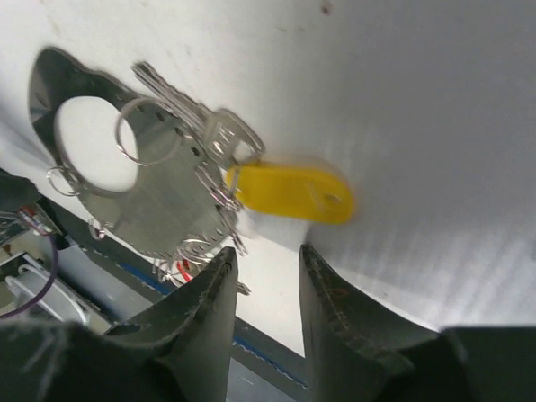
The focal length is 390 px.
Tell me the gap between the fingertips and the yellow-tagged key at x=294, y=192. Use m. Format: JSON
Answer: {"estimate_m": 0.035}
